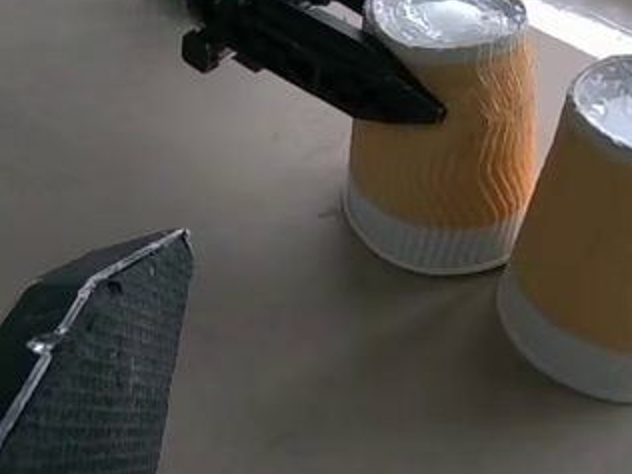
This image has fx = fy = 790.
Say which is nearer to the lens: the surface at (x=461, y=37) or the surface at (x=107, y=455).
The surface at (x=107, y=455).

Say which is nearer to the lens: the surface at (x=573, y=147) or the surface at (x=501, y=323).
The surface at (x=573, y=147).

how far away is the surface at (x=263, y=211) from the camera in this shot
About 296 millimeters.

In this picture, how far from the camera is the surface at (x=403, y=305)?
About 260 millimeters.

What distance separates the surface at (x=501, y=251) from the camera?
About 271 millimeters.

Determine the distance from the surface at (x=403, y=305) to the surface at (x=573, y=147).
About 79 millimeters.

